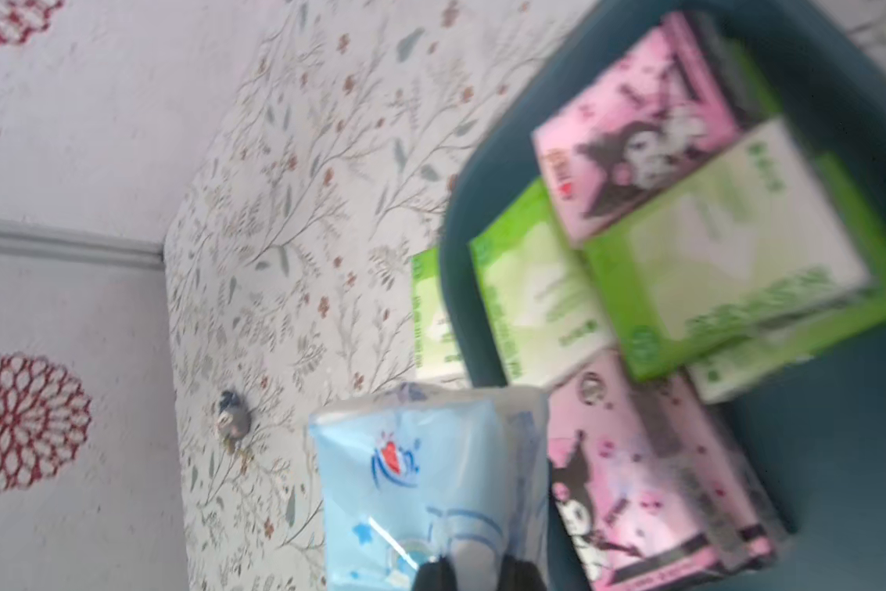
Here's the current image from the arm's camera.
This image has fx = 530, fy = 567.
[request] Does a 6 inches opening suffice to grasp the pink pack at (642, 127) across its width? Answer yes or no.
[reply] yes
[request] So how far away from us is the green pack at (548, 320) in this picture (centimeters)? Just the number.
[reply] 20.3
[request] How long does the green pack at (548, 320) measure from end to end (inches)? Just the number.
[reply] 2.8
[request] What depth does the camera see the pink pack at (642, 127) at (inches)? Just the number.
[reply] 7.1
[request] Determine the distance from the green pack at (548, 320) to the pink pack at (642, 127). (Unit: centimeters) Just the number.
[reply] 7.3
